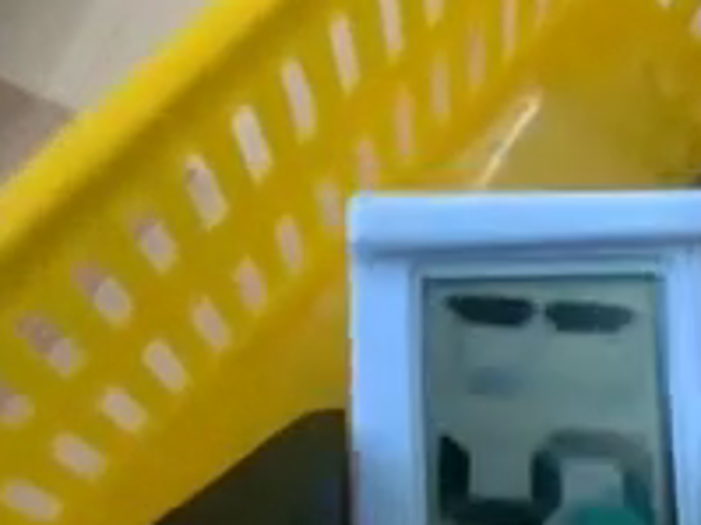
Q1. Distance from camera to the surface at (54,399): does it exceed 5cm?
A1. Yes

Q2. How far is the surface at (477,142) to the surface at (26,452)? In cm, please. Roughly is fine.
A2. ~7cm

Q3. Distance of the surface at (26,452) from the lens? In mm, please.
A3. 120mm or so.

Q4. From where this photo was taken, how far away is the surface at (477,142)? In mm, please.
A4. Around 160mm.

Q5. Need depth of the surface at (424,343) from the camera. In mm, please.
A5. Estimated at 98mm.

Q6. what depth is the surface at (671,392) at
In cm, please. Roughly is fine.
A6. It's about 10cm away.

